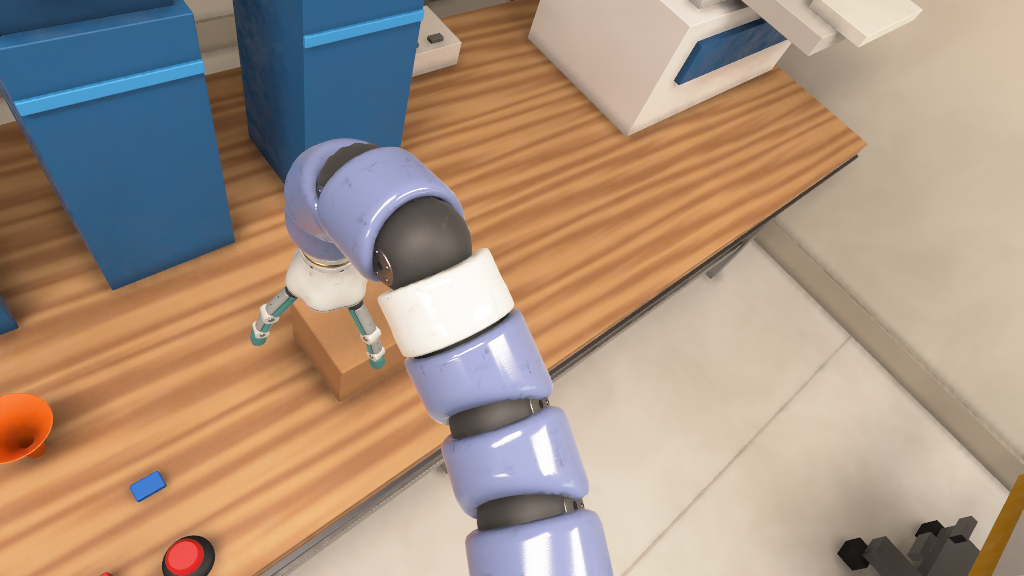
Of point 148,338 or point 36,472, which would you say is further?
point 148,338

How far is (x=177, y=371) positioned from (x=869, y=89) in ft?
7.86

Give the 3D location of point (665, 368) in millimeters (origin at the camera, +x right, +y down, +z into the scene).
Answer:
(591, 310, 2307)

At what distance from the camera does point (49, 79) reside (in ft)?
2.33

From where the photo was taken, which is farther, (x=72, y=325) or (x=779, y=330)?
(x=779, y=330)

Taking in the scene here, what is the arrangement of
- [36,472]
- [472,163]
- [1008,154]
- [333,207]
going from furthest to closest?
[1008,154] → [472,163] → [36,472] → [333,207]

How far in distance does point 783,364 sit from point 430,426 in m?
1.89

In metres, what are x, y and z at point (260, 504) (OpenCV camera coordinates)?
(-0.394, 0.339, 0.939)

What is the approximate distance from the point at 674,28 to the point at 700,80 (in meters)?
0.32

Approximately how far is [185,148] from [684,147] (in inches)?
50.43

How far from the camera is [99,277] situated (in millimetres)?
1059

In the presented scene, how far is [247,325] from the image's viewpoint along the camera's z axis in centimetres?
108.5

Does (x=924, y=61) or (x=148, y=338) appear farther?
(x=924, y=61)

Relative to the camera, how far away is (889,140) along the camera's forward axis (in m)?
2.23

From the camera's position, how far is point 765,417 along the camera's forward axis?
2.31m

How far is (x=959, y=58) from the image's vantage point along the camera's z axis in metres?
1.97

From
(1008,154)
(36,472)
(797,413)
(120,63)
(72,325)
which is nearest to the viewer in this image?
(120,63)

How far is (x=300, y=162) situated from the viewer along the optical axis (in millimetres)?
501

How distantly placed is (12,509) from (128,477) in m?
0.14

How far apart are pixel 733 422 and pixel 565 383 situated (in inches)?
26.46

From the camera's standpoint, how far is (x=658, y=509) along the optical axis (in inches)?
78.65

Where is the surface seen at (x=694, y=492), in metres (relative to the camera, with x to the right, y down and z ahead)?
(0.629, 0.705, 2.066)

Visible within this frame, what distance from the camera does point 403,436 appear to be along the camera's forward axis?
1.06 metres
